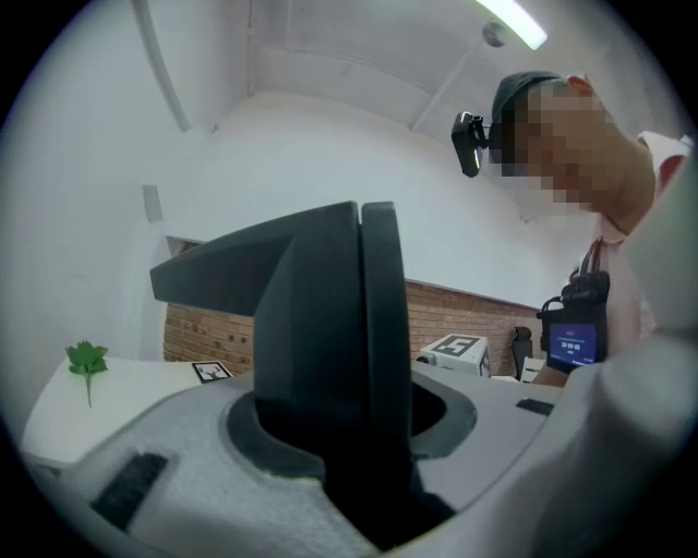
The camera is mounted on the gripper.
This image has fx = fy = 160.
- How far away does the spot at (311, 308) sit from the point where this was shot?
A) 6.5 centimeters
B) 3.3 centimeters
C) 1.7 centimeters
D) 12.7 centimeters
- A)
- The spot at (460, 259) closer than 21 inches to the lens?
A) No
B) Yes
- A)
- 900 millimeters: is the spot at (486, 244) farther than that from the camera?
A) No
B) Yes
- B)
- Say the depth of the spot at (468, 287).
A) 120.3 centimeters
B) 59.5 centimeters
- A)
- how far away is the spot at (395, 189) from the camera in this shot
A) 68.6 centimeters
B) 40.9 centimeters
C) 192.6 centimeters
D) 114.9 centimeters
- D)
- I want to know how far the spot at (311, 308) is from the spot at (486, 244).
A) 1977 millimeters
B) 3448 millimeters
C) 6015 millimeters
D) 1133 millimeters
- A)
